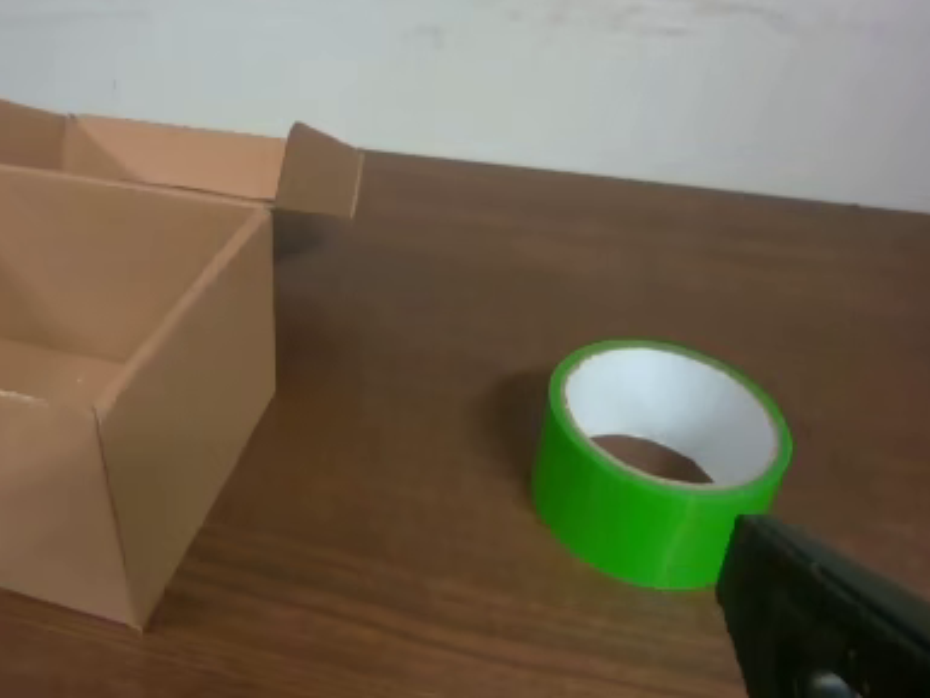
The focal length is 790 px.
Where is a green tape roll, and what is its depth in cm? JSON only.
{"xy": [643, 525], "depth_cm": 27.7}
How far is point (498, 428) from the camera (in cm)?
36.4
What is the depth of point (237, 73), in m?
0.638
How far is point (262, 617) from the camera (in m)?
0.278
